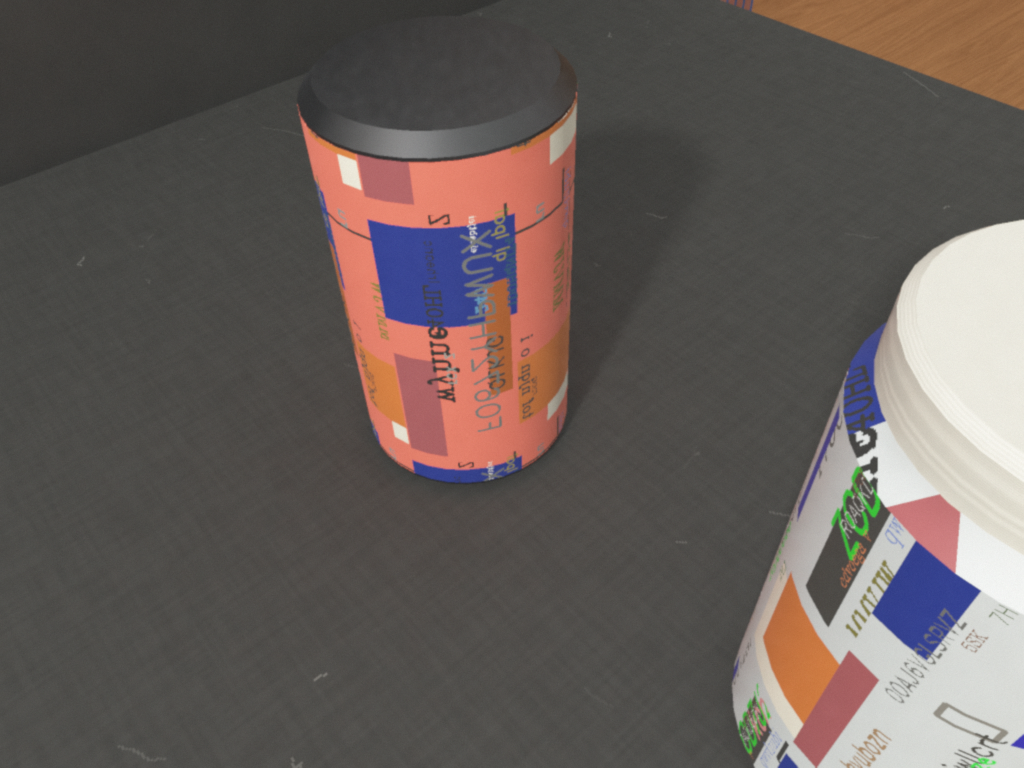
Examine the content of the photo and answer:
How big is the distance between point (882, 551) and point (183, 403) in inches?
9.33

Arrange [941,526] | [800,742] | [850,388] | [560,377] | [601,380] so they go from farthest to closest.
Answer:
1. [601,380]
2. [560,377]
3. [800,742]
4. [850,388]
5. [941,526]

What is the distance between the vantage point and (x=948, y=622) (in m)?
0.115

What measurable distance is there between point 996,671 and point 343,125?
0.154 m

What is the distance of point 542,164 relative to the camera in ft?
0.600

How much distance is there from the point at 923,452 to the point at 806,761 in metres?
0.089

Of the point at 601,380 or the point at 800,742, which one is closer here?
the point at 800,742

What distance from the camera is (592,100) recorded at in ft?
1.398

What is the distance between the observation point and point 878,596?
0.411 ft

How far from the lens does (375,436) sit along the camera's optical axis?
10.72 inches

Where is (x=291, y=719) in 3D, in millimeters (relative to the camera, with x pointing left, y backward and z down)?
(56, -208, 86)

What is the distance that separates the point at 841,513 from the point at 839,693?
3.9cm

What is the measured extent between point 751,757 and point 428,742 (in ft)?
0.257

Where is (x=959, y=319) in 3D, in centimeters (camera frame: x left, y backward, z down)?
(-6.3, -11.4, -0.9)

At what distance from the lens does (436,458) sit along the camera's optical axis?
24.5 cm

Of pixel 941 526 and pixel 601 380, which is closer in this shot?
pixel 941 526

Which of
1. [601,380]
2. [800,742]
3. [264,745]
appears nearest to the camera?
[800,742]

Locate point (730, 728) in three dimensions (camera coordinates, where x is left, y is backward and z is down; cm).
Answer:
(-5.5, -20.4, 8.6)

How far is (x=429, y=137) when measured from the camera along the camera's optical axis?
170 millimetres

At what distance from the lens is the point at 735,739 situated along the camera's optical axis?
0.202 m

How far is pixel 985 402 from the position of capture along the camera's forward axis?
104 millimetres

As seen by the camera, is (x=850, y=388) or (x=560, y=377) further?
(x=560, y=377)

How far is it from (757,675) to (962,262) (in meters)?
0.101
